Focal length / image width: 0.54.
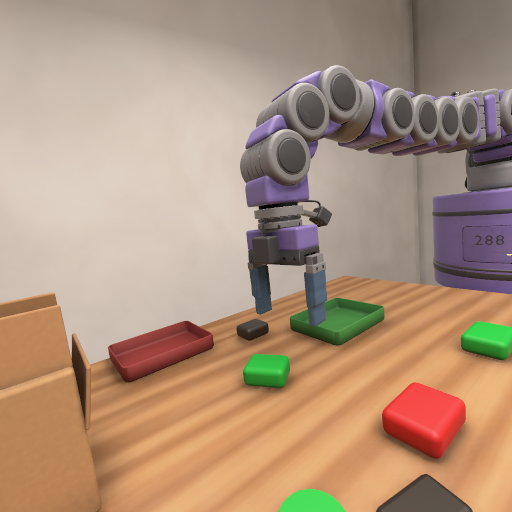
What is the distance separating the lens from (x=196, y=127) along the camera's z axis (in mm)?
1068

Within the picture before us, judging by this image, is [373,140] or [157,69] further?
[157,69]

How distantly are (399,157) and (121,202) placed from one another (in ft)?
6.207

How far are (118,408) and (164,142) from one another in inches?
34.22

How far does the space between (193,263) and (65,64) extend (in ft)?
2.311

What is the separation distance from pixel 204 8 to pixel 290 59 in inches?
17.70

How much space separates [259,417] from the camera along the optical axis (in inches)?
13.26

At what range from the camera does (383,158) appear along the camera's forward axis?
188.8 cm

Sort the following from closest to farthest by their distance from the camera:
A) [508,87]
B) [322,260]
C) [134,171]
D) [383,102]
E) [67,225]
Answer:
[322,260], [383,102], [67,225], [134,171], [508,87]

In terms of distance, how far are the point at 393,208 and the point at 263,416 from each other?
6.508 feet

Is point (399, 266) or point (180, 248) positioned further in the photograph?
point (399, 266)

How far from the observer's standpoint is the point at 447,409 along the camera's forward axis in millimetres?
279

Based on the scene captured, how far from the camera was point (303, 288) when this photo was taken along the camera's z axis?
1.465m

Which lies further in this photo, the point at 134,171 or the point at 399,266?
the point at 399,266

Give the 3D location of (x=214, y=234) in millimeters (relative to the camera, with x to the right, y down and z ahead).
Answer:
(-165, -85, 1134)

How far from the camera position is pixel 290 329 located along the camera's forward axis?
0.581m

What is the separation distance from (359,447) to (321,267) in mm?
199

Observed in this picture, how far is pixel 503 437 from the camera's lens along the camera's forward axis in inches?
10.77

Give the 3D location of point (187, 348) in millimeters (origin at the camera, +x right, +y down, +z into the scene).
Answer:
(-119, 161, 497)

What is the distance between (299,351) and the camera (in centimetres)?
48.6

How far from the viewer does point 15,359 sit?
0.699 feet

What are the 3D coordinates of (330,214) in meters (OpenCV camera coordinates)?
(0.118, -0.066, 0.452)

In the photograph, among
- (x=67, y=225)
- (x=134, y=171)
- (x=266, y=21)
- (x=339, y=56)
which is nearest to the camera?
(x=67, y=225)
